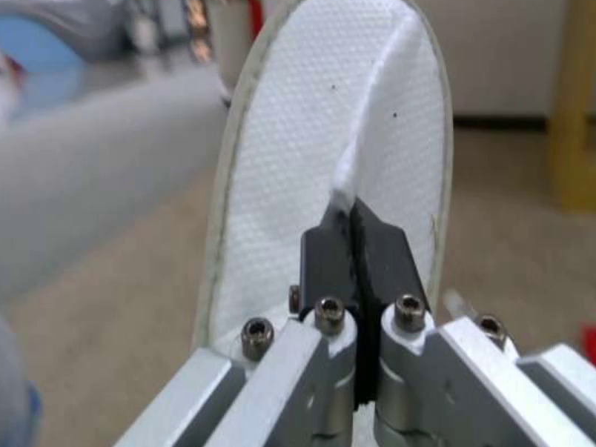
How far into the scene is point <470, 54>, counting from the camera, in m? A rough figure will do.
~1.42 m
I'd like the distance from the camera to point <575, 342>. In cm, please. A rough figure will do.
~58 cm
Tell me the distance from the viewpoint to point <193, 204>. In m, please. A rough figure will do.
~1.26 m
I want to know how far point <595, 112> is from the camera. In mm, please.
~1258 mm
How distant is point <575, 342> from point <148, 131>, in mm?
~2187 mm
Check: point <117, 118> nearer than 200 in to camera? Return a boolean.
true
